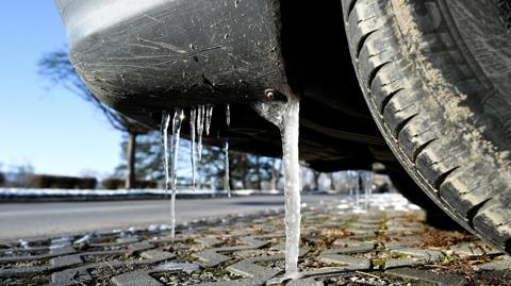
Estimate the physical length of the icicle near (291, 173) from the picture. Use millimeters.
227 millimetres
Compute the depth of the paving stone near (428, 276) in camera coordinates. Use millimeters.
909 millimetres
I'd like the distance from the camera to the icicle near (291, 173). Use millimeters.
896 millimetres
